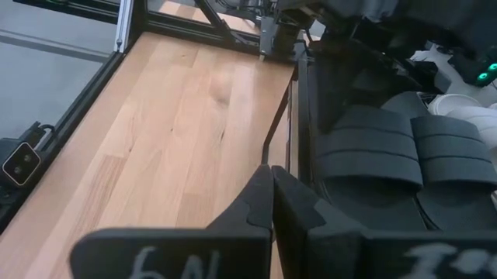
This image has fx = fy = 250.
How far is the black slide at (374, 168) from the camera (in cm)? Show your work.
Actual size ~ 9.2 cm
Edge pixels: (315, 172), (419, 165)
Size in the image = sqrt((419 - 315)**2 + (172 - 165)**2) = 104 px
Distance from the camera = focal length * actual size / size in the image = 250 * 9.2 / 104 = 22.1 cm
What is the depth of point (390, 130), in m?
0.220
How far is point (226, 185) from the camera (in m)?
0.385
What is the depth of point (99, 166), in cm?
36.2
